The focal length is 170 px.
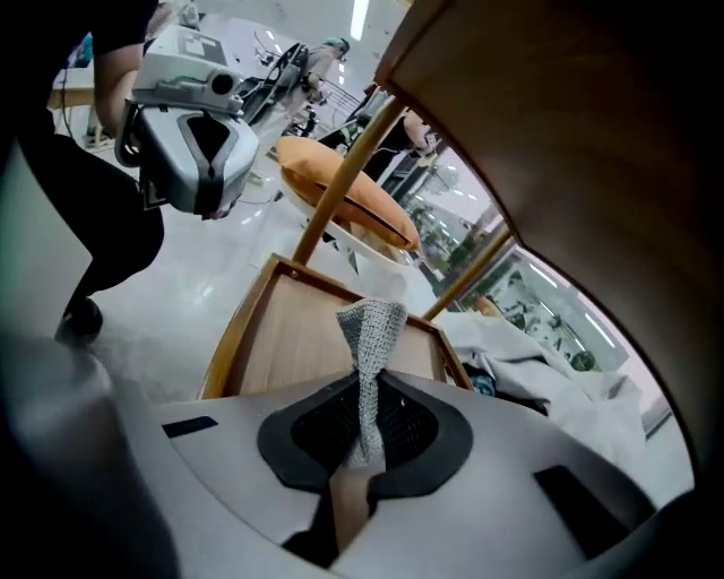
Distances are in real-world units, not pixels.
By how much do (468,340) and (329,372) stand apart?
38.3cm

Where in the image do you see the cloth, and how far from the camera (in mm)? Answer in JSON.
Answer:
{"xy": [371, 350], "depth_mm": 99}

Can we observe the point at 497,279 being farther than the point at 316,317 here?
Yes

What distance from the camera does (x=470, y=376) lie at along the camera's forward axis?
34.2 cm

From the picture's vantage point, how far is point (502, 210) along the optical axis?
173 millimetres

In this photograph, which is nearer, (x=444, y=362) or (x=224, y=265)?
(x=444, y=362)

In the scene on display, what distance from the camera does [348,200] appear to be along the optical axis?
0.368m

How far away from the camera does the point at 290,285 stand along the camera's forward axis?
173mm

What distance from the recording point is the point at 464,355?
38.8cm

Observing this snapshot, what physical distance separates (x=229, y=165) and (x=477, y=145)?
18.7cm

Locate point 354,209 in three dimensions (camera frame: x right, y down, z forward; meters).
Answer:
(-0.034, -0.192, 0.395)

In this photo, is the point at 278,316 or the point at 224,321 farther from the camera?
the point at 224,321

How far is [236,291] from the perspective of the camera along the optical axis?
600 mm

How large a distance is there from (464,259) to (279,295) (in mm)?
847

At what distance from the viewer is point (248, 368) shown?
9.5cm

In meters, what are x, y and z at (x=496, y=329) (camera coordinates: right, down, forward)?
(0.334, 0.108, 0.384)

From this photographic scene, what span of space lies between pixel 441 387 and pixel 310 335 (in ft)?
0.378

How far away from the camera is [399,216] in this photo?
51.3cm
